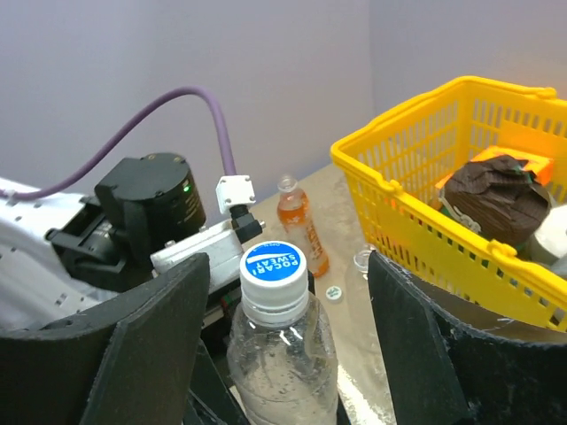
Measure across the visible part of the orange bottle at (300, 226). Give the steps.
Physical size ≈ 4.7 cm
Edges: (286, 231), (313, 222)
Apparent size = sqrt((313 - 286)^2 + (231 - 222)^2) = 28 px
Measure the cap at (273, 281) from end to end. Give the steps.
Physical size ≈ 3.7 cm
Edges: (271, 241), (277, 323)
Apparent size = sqrt((277 - 271)^2 + (323 - 241)^2) = 82 px
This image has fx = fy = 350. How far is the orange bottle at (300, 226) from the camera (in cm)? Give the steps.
Depth = focal length * physical size / apparent size = 350 * 4.7 / 28 = 58.8 cm
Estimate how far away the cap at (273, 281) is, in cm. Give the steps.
Depth = focal length * physical size / apparent size = 350 * 3.7 / 82 = 15.8 cm
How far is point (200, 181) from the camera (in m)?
0.81
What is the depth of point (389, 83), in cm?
87.0
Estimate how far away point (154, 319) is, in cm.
8.8
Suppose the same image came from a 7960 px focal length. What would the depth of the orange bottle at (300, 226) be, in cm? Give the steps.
Depth = focal length * physical size / apparent size = 7960 * 4.7 / 28 = 1336.1 cm
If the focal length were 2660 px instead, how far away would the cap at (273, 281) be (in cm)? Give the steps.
Depth = focal length * physical size / apparent size = 2660 * 3.7 / 82 = 120.0 cm
